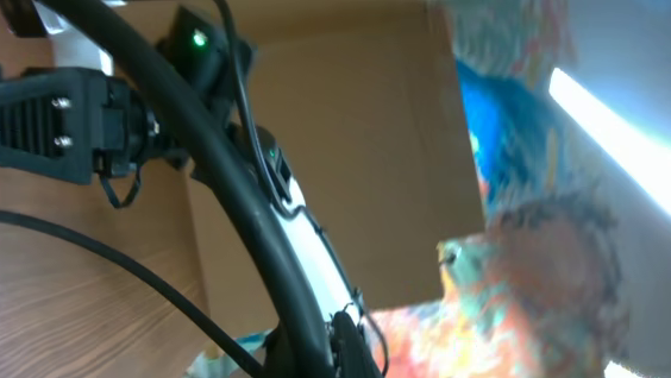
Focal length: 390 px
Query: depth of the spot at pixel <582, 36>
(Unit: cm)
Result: 243.9 cm.
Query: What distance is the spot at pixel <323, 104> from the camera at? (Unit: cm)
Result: 104.5 cm.
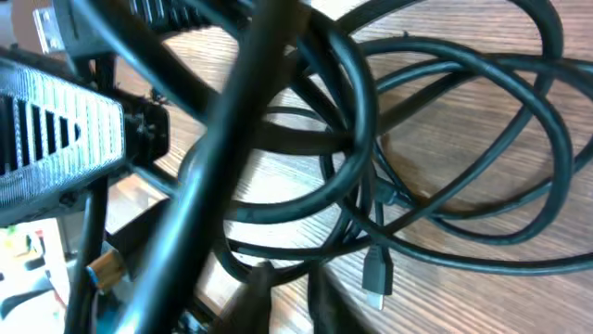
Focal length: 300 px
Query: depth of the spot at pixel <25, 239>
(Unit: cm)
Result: 186.4 cm.
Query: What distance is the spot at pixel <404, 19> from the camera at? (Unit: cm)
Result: 19.1 cm.
